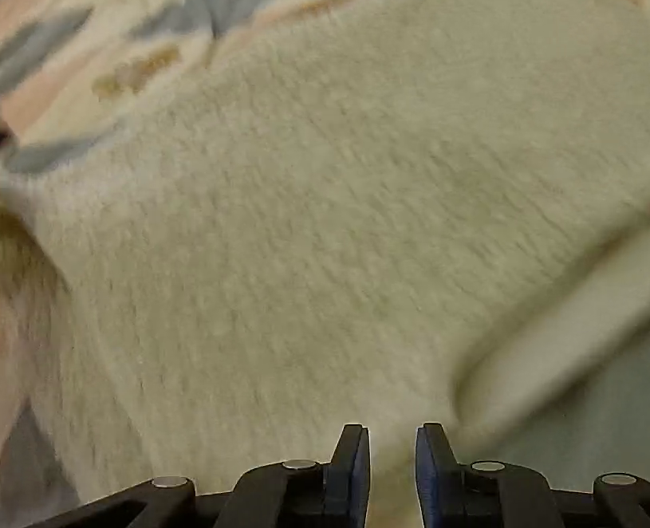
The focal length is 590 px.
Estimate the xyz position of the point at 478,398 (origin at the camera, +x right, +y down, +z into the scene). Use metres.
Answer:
(0.059, 0.052, 0.222)

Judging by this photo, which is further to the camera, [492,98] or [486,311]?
[492,98]

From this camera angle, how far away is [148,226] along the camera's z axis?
0.28 m

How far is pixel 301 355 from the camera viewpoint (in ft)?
0.79

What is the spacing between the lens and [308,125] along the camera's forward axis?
1.001ft

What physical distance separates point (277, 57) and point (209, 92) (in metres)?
0.04

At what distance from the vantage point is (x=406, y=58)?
327 mm

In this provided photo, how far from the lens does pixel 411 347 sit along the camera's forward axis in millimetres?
237

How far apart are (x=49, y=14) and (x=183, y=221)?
0.48m

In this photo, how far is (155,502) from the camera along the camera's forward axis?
84mm

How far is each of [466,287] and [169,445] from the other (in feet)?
0.45

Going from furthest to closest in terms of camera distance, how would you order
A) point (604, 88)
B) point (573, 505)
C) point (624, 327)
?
1. point (604, 88)
2. point (624, 327)
3. point (573, 505)

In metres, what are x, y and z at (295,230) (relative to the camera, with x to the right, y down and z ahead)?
(-0.013, -0.015, 0.270)

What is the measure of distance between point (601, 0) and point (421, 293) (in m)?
0.27

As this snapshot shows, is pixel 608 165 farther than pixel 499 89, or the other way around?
pixel 499 89

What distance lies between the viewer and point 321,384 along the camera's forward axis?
23.3cm

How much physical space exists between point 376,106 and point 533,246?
0.11 meters

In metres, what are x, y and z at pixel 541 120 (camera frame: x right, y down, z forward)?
(0.111, -0.077, 0.292)

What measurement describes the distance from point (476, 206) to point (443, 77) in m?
0.09

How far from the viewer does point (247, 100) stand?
0.32 m

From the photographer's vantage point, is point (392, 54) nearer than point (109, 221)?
No

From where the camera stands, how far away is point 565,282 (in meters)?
0.25

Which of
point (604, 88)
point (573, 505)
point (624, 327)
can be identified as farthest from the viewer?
point (604, 88)
